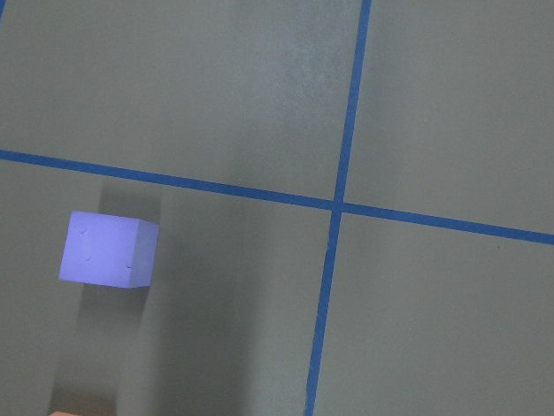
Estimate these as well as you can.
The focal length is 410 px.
the depth at point x=467, y=108?
Answer:
0.431 m
the depth at point x=145, y=322?
Answer:
0.401 m
How far off is point x=354, y=142 from whoever took this picture?
Answer:
0.426 m
Does point x=30, y=223 appear deeper in the image than point x=113, y=272?
Answer:
Yes
What's the depth to point x=311, y=321?
Answer:
0.401 m
Estimate depth: point x=53, y=297.
Answer:
0.405 m
